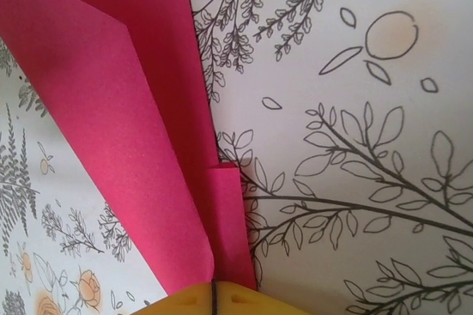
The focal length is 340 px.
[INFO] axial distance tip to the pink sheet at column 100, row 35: 0.037 metres
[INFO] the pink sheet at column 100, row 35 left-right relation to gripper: left
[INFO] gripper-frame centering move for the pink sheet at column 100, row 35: left 0.033 metres, then up 0.066 metres
